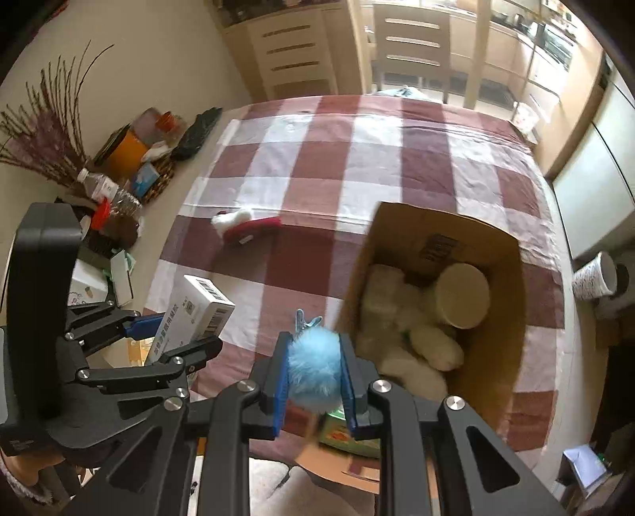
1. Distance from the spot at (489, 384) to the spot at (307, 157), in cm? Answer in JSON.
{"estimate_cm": 48.8}
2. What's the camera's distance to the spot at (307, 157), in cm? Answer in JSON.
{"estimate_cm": 46.0}
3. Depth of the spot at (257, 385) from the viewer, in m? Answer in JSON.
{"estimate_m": 0.080}
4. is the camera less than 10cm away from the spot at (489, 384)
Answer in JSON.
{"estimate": false}
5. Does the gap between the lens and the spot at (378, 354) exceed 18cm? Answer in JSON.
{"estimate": true}
